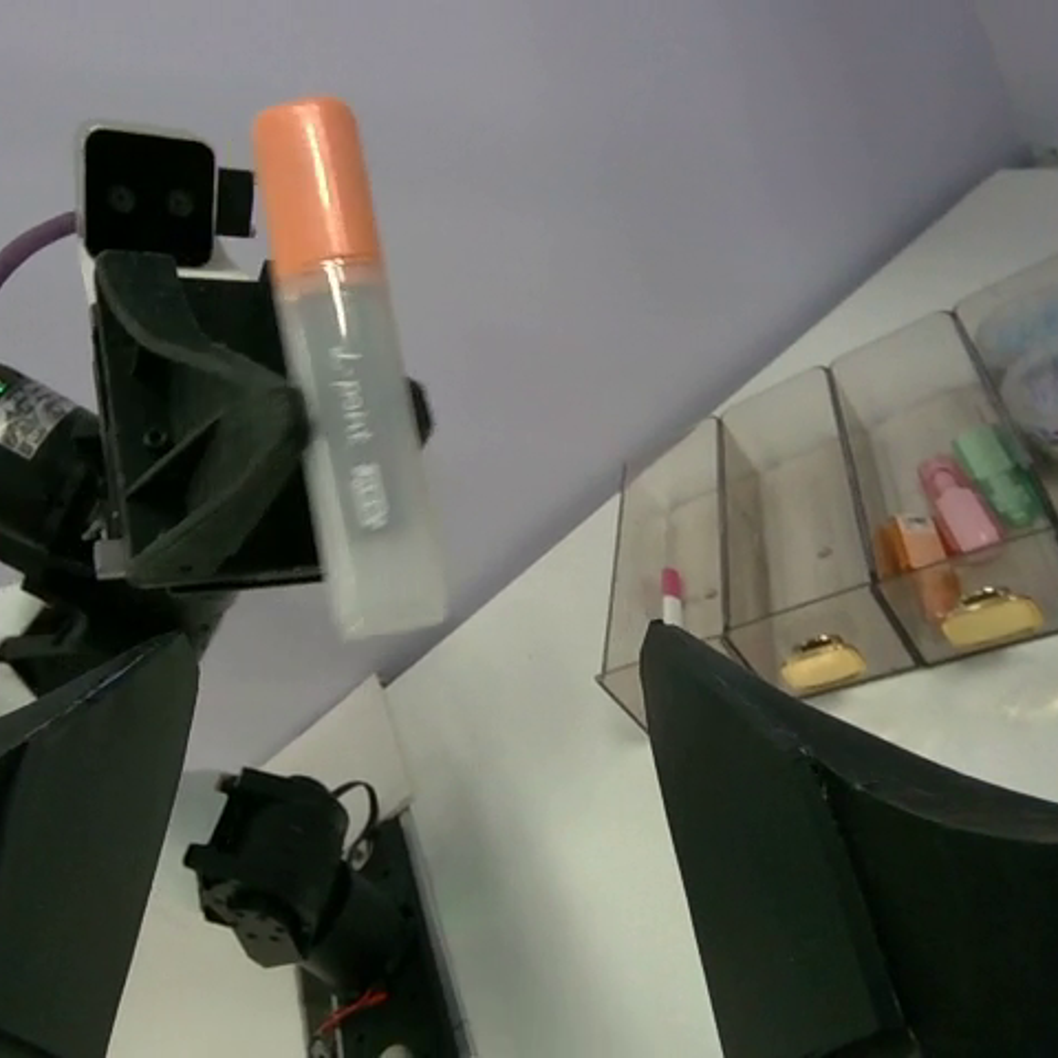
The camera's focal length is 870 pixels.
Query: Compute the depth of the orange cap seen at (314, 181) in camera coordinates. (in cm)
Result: 17.2 centimeters or so.
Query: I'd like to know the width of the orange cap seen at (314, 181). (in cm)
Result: Something like 2.3 centimeters.
